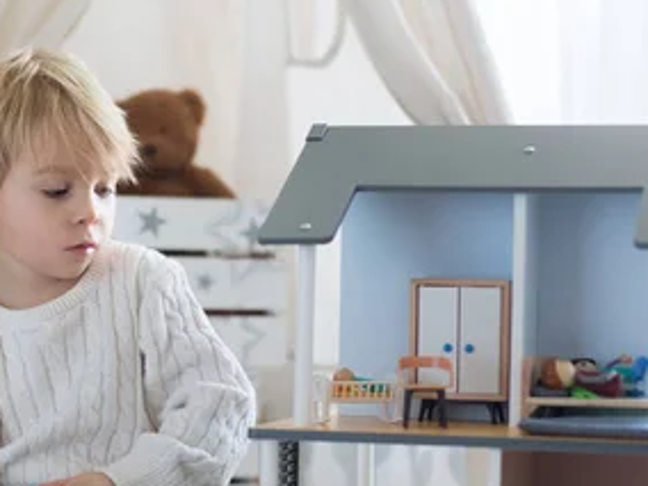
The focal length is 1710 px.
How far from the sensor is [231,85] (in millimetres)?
2436

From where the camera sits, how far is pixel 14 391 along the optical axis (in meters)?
1.65

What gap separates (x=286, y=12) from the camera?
2406 millimetres

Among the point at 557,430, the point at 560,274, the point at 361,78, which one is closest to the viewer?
the point at 557,430

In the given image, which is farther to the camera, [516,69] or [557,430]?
[516,69]

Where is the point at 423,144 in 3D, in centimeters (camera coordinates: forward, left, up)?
(162, -9, 9)

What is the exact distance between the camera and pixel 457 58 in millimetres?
2291

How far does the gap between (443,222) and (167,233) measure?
67 cm

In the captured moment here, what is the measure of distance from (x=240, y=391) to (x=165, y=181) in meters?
0.77

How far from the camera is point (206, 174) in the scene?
239 centimetres

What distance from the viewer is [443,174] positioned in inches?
61.7

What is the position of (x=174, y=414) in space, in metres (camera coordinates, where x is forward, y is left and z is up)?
(1.62, 0.14, -0.16)

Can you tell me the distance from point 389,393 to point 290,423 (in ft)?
0.34

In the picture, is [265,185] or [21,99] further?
[265,185]

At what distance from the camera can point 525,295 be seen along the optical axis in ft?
4.98

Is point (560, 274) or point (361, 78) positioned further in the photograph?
point (361, 78)

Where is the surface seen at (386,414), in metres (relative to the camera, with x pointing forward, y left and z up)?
(1.61, -0.06, -0.16)

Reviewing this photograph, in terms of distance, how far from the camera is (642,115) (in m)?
2.55

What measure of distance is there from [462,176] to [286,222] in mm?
164

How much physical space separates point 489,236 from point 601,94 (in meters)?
0.87

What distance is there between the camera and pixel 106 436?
5.38 feet

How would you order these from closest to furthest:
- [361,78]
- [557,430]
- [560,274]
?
[557,430]
[560,274]
[361,78]

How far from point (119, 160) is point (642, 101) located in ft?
3.63
